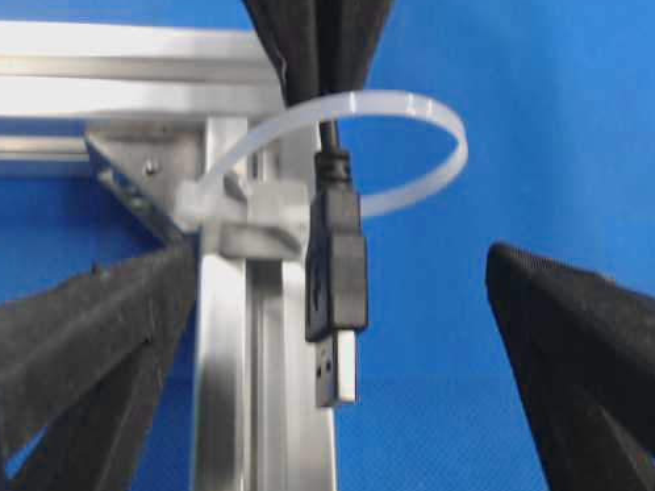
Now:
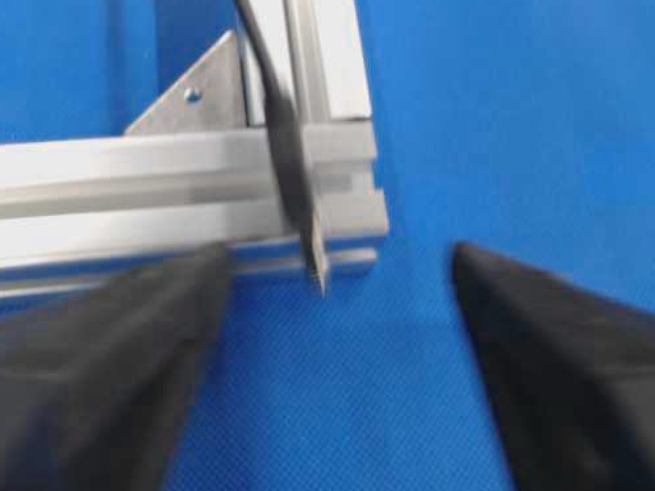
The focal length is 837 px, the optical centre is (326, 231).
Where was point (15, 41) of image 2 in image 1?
out of view
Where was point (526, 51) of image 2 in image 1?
out of view
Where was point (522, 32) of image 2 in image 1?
out of view
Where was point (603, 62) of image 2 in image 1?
out of view
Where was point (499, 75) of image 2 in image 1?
out of view
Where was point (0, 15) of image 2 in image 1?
out of view
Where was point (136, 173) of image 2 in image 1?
out of view
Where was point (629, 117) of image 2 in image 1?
out of view
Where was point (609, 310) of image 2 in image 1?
on the gripper
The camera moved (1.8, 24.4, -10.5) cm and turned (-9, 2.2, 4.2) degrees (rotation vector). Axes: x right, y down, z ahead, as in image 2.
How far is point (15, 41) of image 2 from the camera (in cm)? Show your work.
Same point in image 1: out of view, so can't triangulate
Depth ≈ 23.5 cm
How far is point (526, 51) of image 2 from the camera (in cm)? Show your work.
Same point in image 1: out of view, so can't triangulate
Depth ≈ 25.4 cm
